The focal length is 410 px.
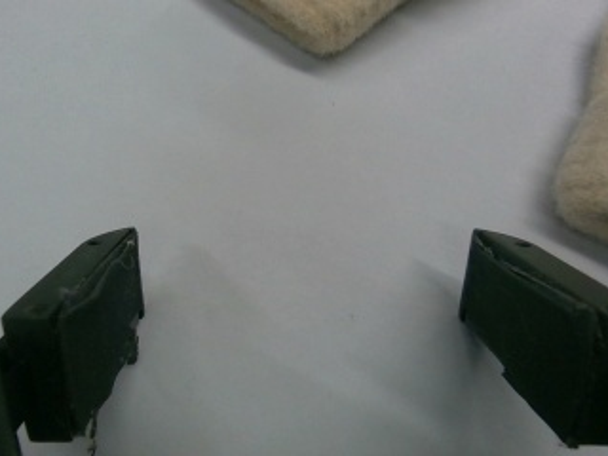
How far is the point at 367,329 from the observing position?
104 mm

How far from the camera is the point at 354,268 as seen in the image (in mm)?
112

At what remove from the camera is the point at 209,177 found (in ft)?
0.405

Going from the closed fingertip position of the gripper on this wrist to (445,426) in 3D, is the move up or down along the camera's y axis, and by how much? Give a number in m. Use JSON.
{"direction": "down", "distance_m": 0.036}

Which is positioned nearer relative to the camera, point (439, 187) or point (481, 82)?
point (439, 187)

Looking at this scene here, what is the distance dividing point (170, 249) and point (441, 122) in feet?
0.319

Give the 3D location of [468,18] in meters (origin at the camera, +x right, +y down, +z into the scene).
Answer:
(0.066, -0.085, 0.173)

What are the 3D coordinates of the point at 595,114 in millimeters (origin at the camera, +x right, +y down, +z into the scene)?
(89, -35, 134)

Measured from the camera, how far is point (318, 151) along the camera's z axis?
131 mm

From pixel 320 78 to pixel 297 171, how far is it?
0.043 m

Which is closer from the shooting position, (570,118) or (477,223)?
(477,223)

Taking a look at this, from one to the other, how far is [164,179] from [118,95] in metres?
0.041

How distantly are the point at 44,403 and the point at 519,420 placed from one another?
0.097 m

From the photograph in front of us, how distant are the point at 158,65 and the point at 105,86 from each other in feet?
0.068

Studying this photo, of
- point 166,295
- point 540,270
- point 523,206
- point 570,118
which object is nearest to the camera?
point 540,270

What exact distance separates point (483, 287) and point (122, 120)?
0.384ft

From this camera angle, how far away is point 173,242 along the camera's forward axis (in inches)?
4.40

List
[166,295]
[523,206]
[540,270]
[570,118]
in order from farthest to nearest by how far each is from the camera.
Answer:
[570,118], [523,206], [166,295], [540,270]

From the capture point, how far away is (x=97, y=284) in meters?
0.068

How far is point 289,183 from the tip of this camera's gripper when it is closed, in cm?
2.5

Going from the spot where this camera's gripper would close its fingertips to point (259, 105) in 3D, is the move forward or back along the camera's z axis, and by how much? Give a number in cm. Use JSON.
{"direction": "forward", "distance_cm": 2.7}

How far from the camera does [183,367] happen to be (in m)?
0.096

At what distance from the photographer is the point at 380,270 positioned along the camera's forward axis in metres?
0.112

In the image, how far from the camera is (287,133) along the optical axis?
13.4cm

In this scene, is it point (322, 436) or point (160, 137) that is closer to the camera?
point (322, 436)

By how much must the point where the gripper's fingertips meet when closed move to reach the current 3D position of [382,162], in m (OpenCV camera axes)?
(0.026, -0.029, 0.019)

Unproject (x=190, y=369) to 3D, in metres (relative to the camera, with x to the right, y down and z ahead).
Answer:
(-0.027, 0.034, 0.096)
